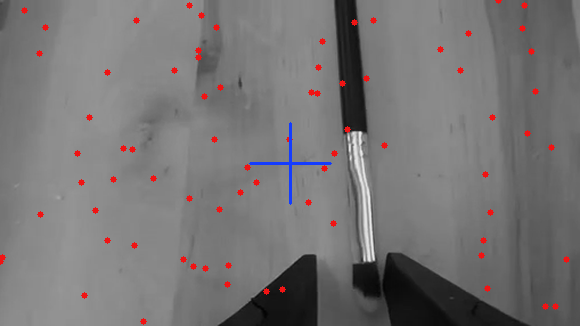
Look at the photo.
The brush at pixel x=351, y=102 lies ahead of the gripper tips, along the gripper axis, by 2.6cm.
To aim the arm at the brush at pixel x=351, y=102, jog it 0.1cm left and 4.7cm up.
